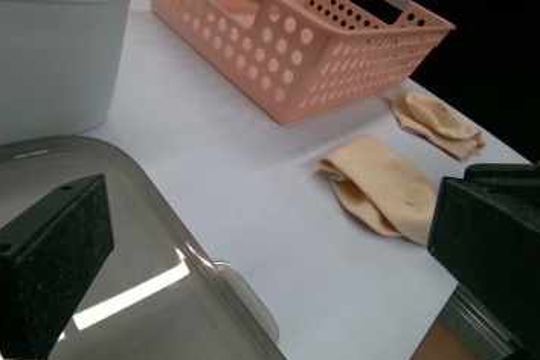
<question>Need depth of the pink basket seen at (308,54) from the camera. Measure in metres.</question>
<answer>Roughly 0.224 metres from the viewpoint.</answer>
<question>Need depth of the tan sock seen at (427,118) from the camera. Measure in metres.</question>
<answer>Roughly 0.353 metres from the viewpoint.</answer>
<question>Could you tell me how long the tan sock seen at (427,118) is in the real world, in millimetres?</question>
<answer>It comes to about 110 millimetres.</answer>
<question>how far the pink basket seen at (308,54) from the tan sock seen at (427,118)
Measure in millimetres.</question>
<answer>Straight line: 204 millimetres.</answer>
